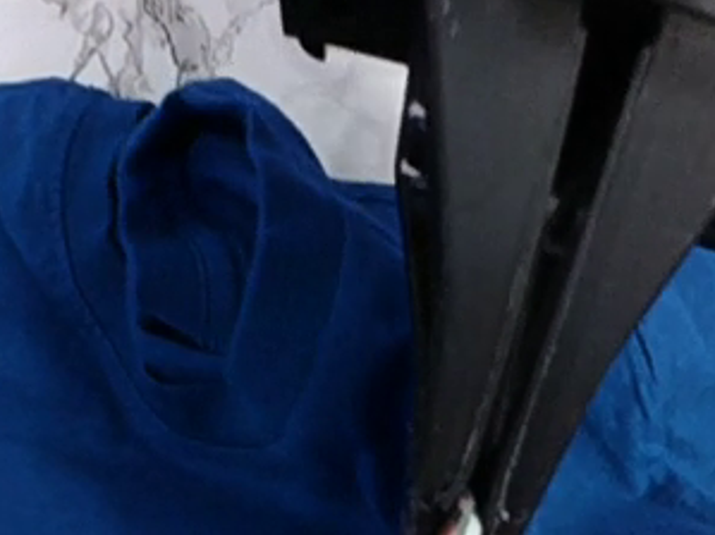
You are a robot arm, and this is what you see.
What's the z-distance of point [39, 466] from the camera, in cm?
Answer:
about 18.9 cm
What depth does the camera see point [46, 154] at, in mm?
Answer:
about 214 mm
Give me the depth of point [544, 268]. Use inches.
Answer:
about 4.1 in
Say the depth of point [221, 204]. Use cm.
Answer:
about 21.1 cm
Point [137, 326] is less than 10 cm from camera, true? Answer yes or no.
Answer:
no
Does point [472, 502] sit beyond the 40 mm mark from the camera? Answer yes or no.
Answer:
yes
